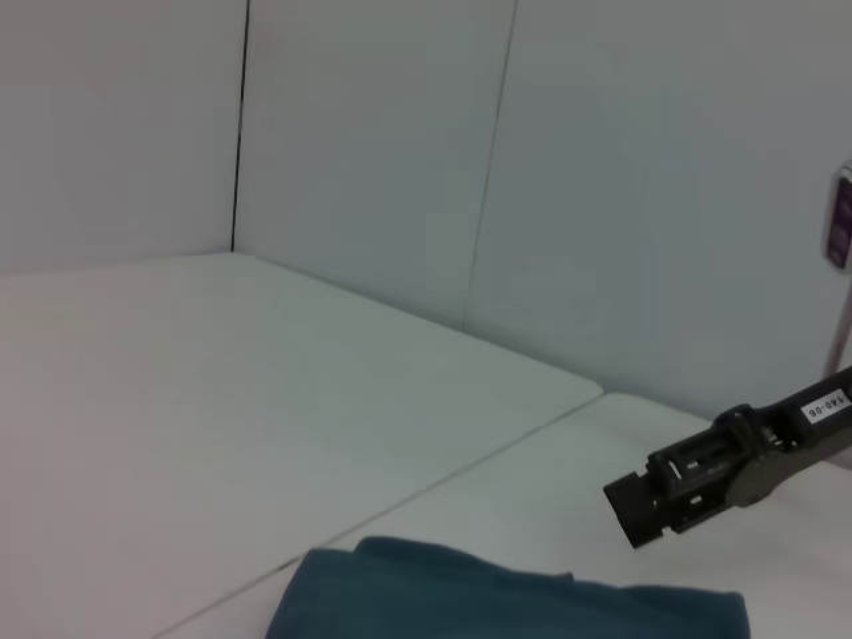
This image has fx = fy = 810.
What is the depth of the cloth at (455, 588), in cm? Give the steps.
True span: about 22.8 cm
Edges: (288, 588), (684, 588)
Apparent span = 684 - 288 = 396 px
Depth = focal length * true span / apparent span = 810 * 22.8 / 396 = 46.6 cm
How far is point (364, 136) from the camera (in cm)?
99.3
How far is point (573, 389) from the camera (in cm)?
83.3
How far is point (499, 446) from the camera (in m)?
0.674
